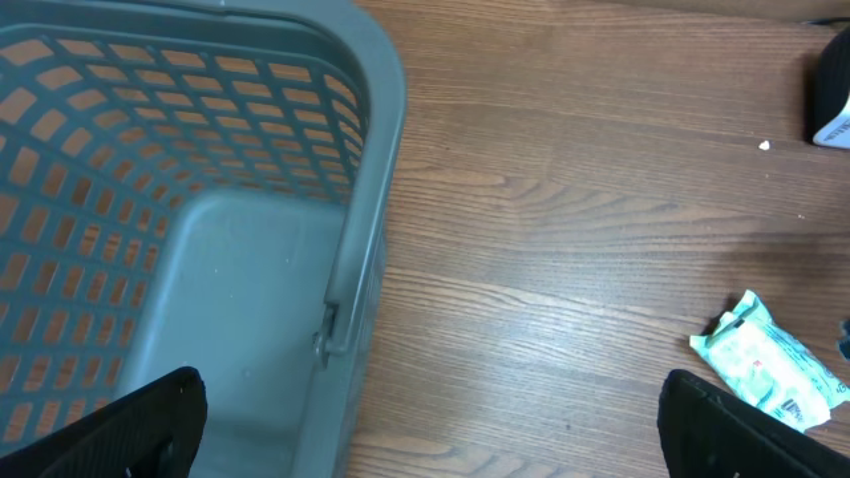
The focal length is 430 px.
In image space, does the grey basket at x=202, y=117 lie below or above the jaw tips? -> above
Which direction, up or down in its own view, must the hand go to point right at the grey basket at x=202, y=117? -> up
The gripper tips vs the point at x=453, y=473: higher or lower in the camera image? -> higher
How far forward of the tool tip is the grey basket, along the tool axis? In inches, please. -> around 10.9 in
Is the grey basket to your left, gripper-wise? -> yes
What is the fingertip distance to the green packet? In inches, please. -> around 17.0 in
